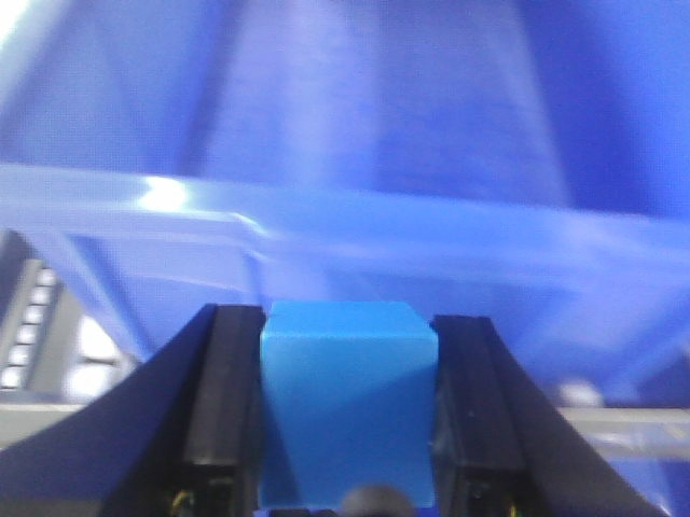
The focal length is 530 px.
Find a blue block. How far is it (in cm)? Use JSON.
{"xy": [347, 405], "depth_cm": 10.1}
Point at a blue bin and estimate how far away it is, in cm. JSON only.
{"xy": [345, 232], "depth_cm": 17.8}
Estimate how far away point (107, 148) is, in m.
0.29
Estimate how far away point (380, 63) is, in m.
0.50
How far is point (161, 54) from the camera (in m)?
0.36
